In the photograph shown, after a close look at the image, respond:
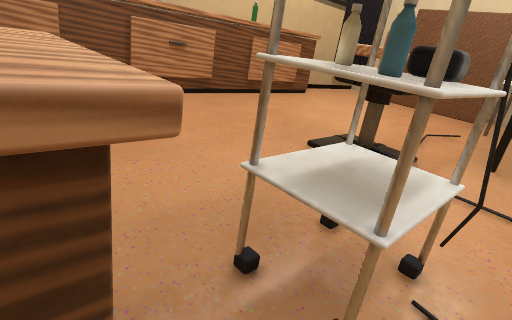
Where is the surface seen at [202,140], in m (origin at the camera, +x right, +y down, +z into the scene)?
(-0.377, -0.138, 2.194)

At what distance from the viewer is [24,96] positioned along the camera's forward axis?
9.40 inches

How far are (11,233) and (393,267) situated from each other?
1.195 metres

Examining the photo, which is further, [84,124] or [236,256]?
[236,256]

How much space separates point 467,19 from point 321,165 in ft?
17.427

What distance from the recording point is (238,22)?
149.42 inches

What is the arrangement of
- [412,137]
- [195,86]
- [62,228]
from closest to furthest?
[62,228] → [412,137] → [195,86]

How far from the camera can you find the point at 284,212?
56.45 inches

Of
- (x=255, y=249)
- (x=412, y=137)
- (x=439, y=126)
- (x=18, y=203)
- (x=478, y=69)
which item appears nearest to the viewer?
(x=18, y=203)

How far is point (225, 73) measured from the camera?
3.976 metres

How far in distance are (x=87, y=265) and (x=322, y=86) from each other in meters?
6.199

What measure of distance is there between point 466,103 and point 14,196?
5.924 m

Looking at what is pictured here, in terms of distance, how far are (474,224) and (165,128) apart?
1.819 m

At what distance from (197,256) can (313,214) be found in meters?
0.616

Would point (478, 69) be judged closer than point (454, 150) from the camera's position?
No

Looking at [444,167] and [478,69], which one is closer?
[444,167]

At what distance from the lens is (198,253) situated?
1081 millimetres

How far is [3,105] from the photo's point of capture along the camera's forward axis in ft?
0.761

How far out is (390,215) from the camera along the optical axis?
0.629m

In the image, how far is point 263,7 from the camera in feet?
14.850

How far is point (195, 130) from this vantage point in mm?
2385

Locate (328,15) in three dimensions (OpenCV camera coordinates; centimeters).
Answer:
(129.7, -258.6, 556.6)

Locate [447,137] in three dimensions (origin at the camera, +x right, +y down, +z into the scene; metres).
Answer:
(2.220, -0.261, 3.606)
